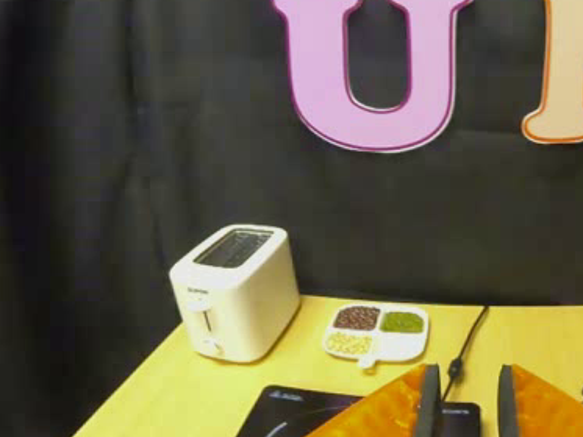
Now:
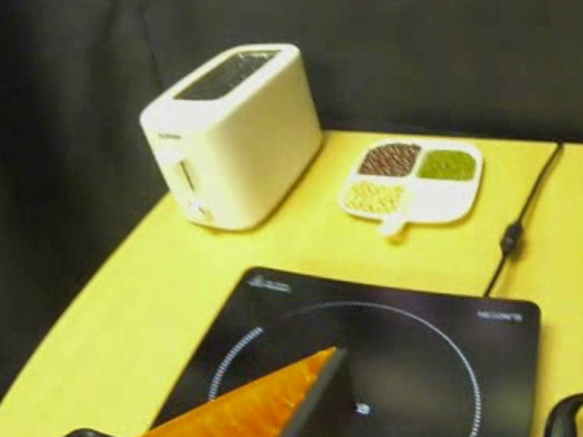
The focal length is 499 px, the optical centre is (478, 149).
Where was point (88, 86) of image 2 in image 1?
[100, 233]
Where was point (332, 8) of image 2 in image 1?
[308, 196]
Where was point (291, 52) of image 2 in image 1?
[281, 234]
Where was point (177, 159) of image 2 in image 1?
[200, 308]
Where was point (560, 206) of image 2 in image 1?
[489, 348]
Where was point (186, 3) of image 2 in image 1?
[188, 177]
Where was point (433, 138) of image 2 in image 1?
[388, 302]
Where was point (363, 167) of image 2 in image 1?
[337, 323]
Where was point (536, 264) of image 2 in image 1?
[474, 384]
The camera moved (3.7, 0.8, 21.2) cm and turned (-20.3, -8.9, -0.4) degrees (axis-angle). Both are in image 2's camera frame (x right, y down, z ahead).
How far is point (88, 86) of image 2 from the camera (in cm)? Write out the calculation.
Same point in image 1: (100, 233)
Lens distortion: too large to triangulate
Estimated depth ≈ 57.8 cm
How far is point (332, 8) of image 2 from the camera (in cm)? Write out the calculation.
Same point in image 1: (308, 196)
Lens distortion: too large to triangulate
Estimated depth ≈ 58.8 cm
